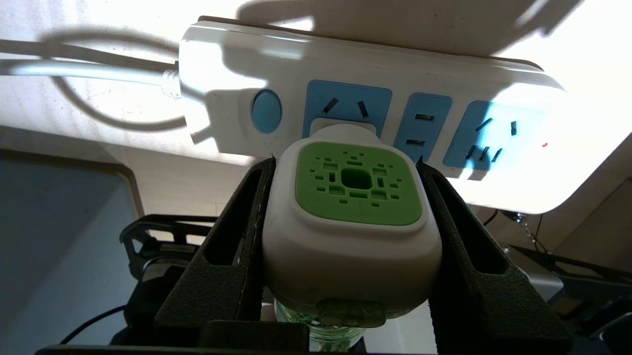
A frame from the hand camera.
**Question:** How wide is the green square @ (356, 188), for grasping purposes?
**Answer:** About 0.034 meters.

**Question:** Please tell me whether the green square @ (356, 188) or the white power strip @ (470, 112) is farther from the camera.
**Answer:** I think the white power strip.

